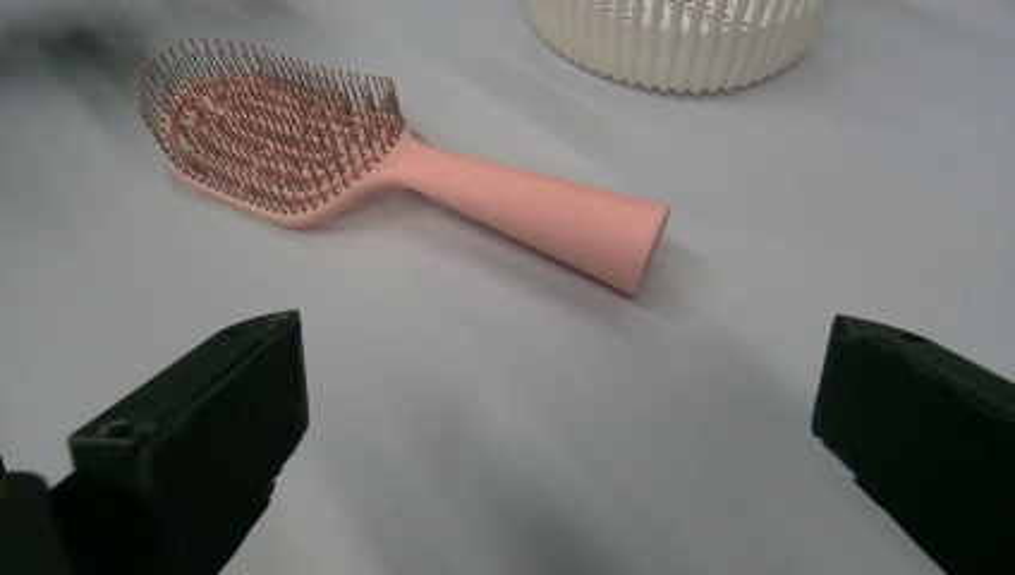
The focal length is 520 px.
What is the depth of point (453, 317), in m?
0.176
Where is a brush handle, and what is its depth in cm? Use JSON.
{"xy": [539, 216], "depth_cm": 16.8}
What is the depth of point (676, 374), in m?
0.157
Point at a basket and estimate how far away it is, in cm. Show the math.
Location: (681, 41)
Endpoints: (549, 46), (810, 46)
Size in pixels = 810 - 549 = 261 px
Actual size ~ 11.6 cm
Distance = focal length * actual size / size in pixels = 520 * 11.6 / 261 = 23.1 cm
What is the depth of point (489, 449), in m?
0.149
